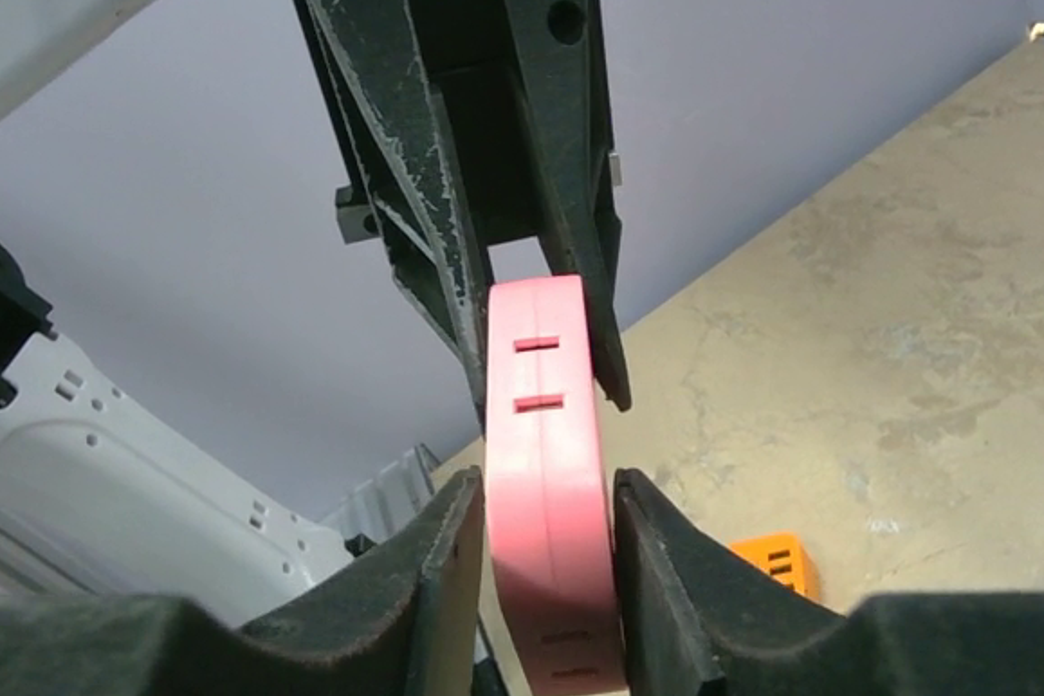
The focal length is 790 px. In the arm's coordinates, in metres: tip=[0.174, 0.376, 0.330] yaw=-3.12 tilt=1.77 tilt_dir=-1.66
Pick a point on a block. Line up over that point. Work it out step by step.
Block: pixel (552, 464)
Where the gripper would land: below the image
Error right in the image ≈ 0.015 m
Error up in the image ≈ -0.026 m (as if seen from straight overhead; perspective puts the point's pixel above the landing spot)
Image right, in the arm's axes = (cos(yaw), sin(yaw)) = (cos(-3.12), sin(-3.12)) = (-1.000, -0.022)
Image up, in the arm's axes = (-sin(yaw), cos(yaw)) = (0.022, -1.000)
Move = error right × image right + error up × image up = 0.015 × (-1.000, -0.022) + (-0.026) × (0.022, -1.000) = (-0.016, 0.026) m
Target = tip + move = (0.174, 0.376) + (-0.016, 0.026) = (0.158, 0.402) m
Length of the move = √((-0.016)² + 0.026²) = 0.031 m
Lined up to begin with (within 0.02 m)? 0.031 ≥ 0.02, so no
